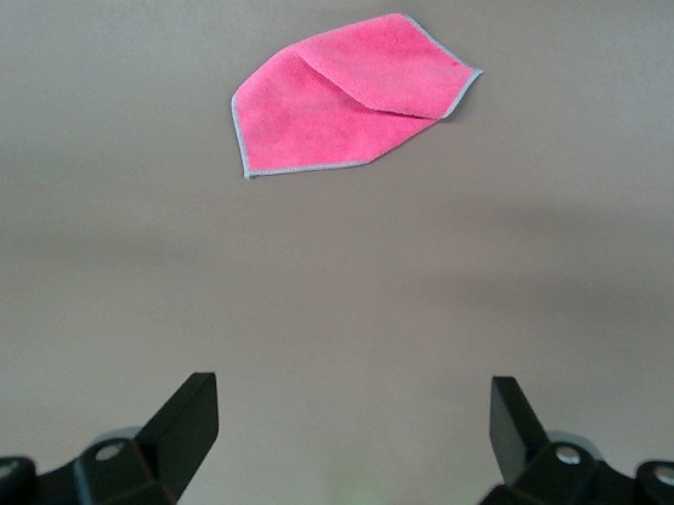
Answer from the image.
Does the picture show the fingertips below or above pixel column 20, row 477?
above

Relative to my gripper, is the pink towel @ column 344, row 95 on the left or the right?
left

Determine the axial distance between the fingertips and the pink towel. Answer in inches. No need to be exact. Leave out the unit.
14

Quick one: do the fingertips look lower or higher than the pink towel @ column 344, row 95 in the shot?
lower

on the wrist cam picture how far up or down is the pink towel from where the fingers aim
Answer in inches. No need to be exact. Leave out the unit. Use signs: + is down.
-6

